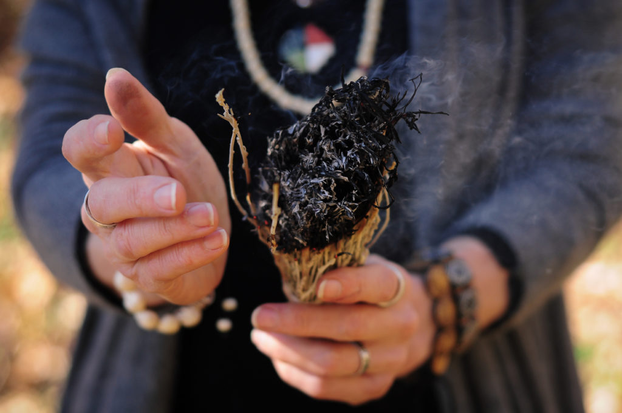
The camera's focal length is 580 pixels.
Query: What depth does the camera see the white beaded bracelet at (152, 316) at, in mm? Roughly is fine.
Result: 337 mm
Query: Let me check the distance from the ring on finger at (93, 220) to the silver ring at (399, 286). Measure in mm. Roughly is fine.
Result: 160 mm
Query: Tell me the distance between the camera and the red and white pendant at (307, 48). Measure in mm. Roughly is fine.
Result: 326 mm
